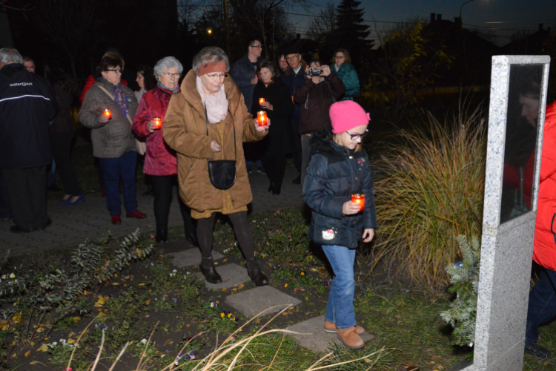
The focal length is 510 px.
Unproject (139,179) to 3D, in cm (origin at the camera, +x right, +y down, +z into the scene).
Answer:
(-287, -13, 1052)

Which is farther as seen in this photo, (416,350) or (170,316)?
(170,316)

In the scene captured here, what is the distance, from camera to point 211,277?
5.18m

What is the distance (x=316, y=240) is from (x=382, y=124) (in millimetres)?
18833

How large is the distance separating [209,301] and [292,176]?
602 centimetres

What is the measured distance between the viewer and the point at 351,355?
11.5 feet

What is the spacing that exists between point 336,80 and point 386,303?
148 inches

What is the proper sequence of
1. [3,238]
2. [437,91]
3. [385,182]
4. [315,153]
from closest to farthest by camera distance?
[315,153]
[385,182]
[3,238]
[437,91]

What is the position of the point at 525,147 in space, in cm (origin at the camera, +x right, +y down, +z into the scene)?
(134, -21, 276)

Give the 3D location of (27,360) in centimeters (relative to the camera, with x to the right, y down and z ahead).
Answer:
(-187, 131, 382)

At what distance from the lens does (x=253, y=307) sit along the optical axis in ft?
15.0

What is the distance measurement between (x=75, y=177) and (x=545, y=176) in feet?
24.2

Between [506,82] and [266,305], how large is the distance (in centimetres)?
297

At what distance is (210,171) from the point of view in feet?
15.6

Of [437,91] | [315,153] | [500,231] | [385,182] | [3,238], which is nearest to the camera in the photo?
[500,231]

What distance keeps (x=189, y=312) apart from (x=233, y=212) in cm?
104

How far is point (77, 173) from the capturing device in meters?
11.4

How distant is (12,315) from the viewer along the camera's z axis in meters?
4.40

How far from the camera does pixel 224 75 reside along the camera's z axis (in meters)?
4.69

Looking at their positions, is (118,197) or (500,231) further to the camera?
(118,197)

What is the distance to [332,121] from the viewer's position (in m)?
3.65

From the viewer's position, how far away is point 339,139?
3.68 metres

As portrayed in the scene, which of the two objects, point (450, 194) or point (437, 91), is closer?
point (450, 194)
